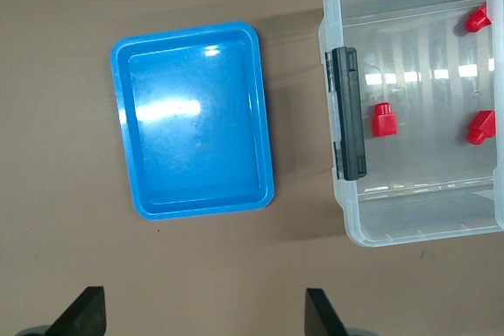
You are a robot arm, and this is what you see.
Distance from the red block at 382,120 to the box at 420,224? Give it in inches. 7.3
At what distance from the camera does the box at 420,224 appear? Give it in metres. 0.524
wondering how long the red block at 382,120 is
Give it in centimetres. 5.8
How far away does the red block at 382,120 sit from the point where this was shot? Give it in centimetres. 58.7
